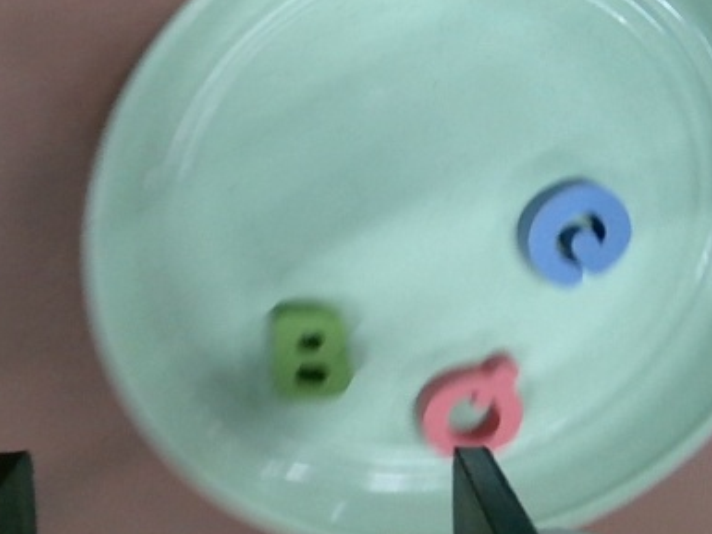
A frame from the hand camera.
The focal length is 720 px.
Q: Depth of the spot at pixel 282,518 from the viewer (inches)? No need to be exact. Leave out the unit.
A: 9
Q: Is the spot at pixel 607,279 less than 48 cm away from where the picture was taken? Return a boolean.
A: true
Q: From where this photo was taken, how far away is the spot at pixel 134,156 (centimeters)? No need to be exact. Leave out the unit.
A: 18
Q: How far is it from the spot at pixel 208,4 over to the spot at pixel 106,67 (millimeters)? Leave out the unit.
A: 43
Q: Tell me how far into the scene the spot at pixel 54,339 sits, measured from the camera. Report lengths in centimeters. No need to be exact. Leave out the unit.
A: 22
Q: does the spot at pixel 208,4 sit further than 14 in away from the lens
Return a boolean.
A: false
